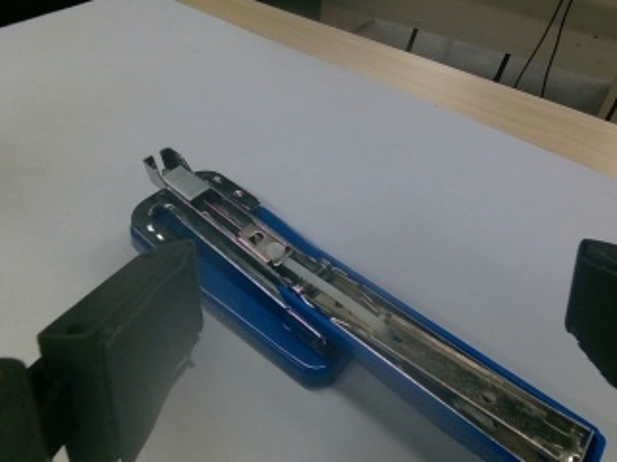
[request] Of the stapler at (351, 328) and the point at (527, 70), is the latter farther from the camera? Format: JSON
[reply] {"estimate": true}
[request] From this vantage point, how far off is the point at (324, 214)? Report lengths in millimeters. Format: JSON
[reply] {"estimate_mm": 230}
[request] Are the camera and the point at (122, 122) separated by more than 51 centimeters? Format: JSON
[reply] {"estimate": false}
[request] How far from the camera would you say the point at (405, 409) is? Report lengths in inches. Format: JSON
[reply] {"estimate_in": 6}
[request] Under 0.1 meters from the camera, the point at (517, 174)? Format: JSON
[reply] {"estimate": false}
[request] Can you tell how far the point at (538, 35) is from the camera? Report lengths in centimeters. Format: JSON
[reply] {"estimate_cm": 115}
